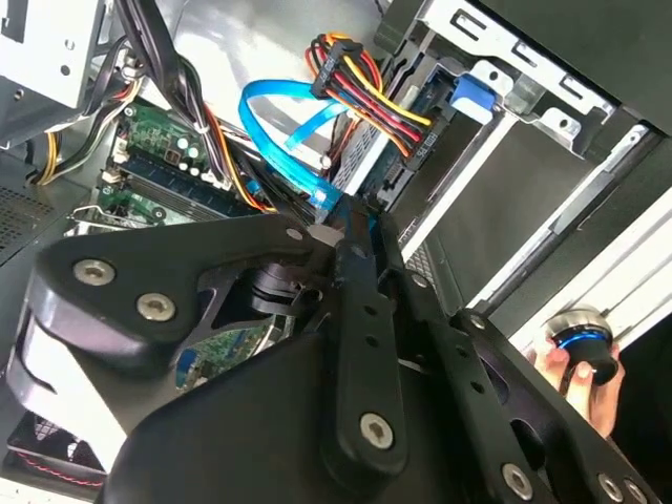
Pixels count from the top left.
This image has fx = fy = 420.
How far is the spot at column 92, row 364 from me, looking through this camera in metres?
Approx. 0.064 m.
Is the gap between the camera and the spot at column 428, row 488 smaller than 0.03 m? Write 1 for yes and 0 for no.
0
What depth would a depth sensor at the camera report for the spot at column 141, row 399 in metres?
Approx. 0.064 m.
